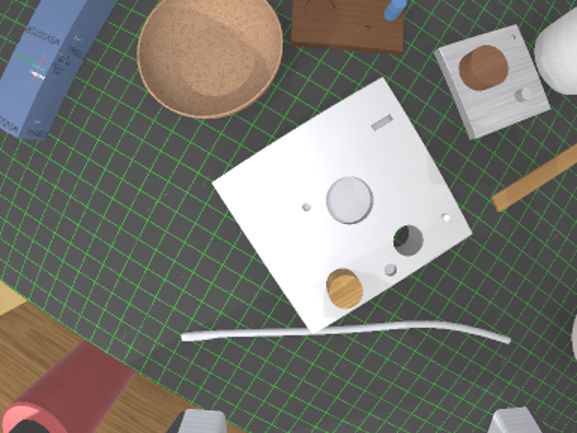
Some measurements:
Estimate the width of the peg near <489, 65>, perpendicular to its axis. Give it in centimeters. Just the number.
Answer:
3.3
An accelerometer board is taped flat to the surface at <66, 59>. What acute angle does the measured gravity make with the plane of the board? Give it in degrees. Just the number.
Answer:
0
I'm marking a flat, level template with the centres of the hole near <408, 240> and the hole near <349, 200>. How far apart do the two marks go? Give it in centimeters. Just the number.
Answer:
5.3
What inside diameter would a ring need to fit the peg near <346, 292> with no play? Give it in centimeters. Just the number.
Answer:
2.4
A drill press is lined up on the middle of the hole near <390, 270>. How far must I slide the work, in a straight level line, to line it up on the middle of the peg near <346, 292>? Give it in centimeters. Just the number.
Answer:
3.7
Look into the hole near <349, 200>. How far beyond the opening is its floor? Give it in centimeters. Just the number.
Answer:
1.2
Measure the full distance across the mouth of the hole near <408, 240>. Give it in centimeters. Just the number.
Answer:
2.3
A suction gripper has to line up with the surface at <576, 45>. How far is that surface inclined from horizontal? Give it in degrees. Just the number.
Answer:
87
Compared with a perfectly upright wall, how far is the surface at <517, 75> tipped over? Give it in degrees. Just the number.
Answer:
90
